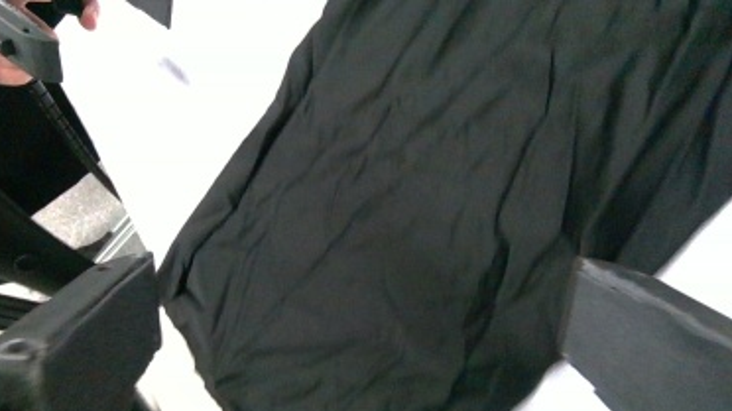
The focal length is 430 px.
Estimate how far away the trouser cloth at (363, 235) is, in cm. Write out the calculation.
Actual size ≈ 22.3 cm
Endpoints: (178, 235), (689, 235)
Size in pixels = 689 - 178 = 511 px
Distance = focal length * actual size / size in pixels = 430 * 22.3 / 511 = 18.8 cm
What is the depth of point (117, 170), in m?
0.307
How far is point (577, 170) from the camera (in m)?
0.157
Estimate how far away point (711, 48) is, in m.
0.150
